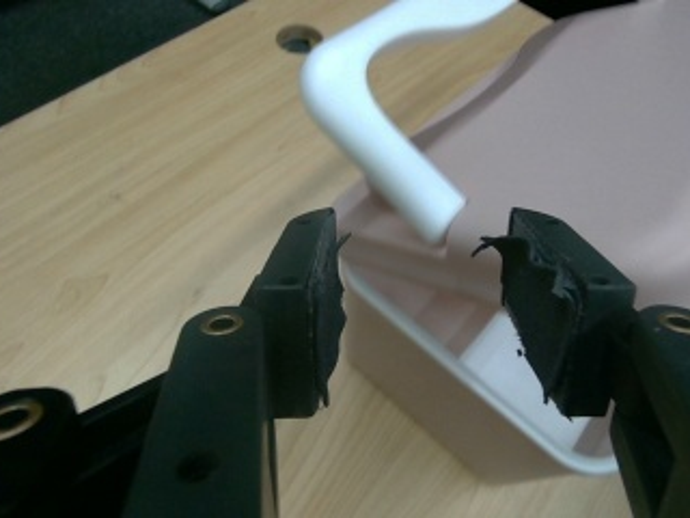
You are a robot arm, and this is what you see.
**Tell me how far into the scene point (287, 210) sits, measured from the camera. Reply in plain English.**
The depth is 395 mm.

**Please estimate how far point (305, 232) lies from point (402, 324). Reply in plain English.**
Close to 122 mm.

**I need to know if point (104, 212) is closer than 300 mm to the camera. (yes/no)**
No.

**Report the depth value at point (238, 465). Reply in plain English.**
That's 51 mm.

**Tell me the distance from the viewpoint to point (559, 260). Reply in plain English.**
That's 85 mm.

